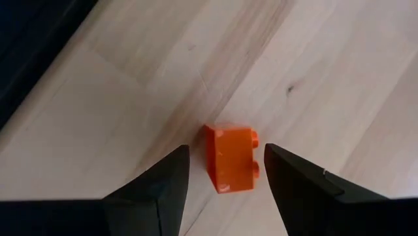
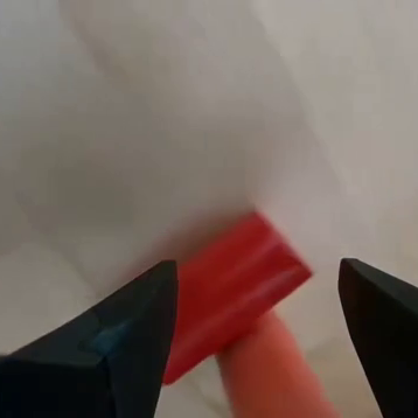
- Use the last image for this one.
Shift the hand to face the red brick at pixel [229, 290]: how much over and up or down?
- Left: 0.3 inches; down: 0.4 inches
